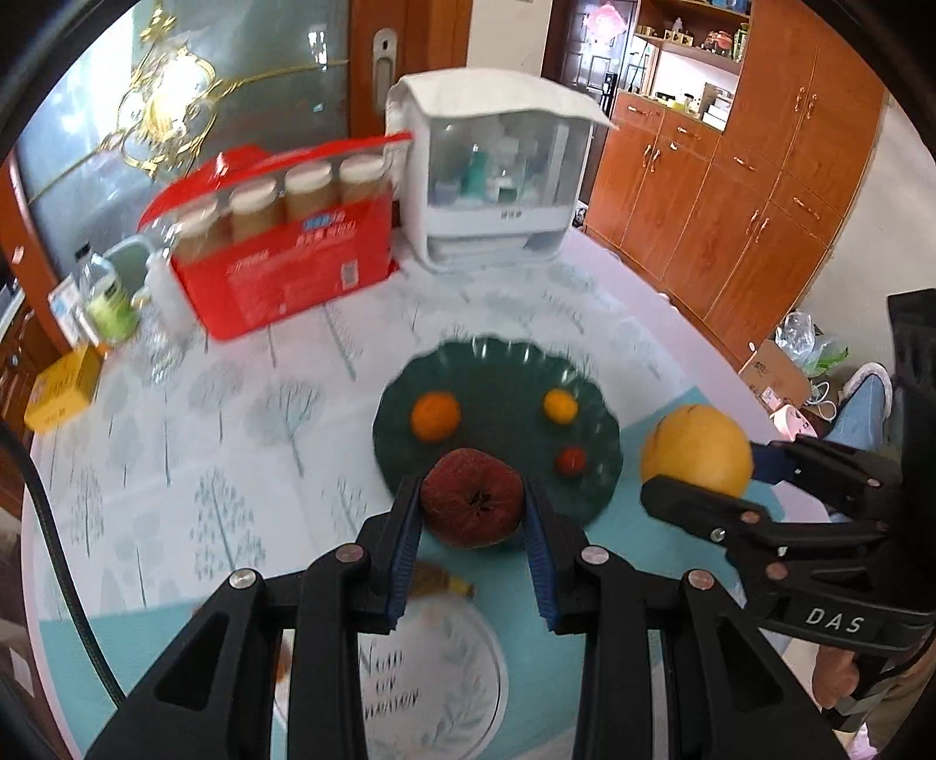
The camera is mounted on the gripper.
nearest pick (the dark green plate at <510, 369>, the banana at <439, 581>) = banana
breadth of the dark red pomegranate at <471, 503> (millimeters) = 32
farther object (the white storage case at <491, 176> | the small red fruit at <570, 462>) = white storage case
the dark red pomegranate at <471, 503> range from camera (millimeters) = 103
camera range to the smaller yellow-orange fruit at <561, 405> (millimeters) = 354
